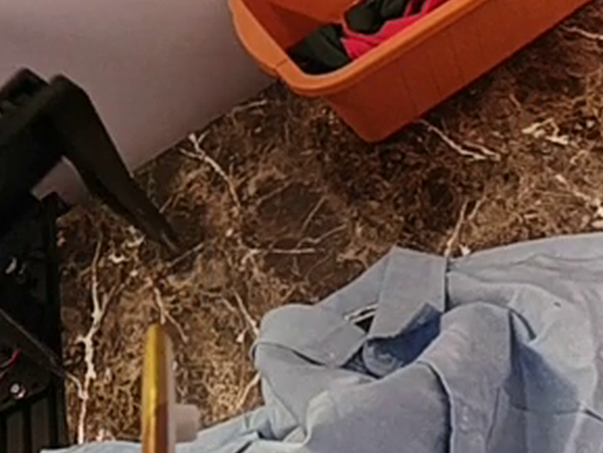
What's the distance to the spot at pixel (x=505, y=149) from the camera position?
A. 162 millimetres
B. 86 millimetres
C. 305 millimetres
D. 574 millimetres
Answer: D.
So how far is the spot at pixel (x=535, y=149) from the spot at pixel (x=505, y=149) in millimetres? A rough figure will do.
Answer: 25 millimetres
please estimate depth for the spot at pixel (x=535, y=149)
A. 1696 millimetres
B. 976 millimetres
C. 324 millimetres
D. 562 millimetres
Answer: D.
How far are the spot at pixel (x=409, y=226) and the spot at pixel (x=535, y=393) from each other?
A. 381 millimetres
B. 209 millimetres
Answer: B.
distance from camera to the spot at pixel (x=535, y=393)?
A. 391 millimetres
B. 568 millimetres
Answer: A.
